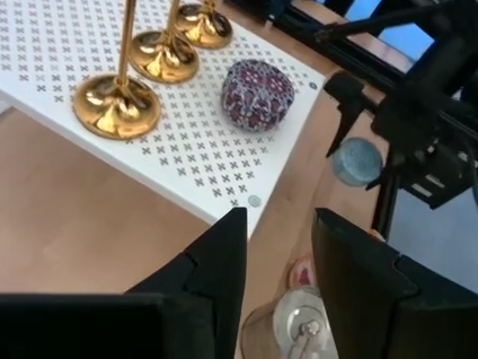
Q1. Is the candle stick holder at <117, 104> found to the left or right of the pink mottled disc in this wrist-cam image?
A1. Left.

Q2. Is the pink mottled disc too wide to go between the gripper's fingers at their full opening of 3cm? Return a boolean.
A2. True

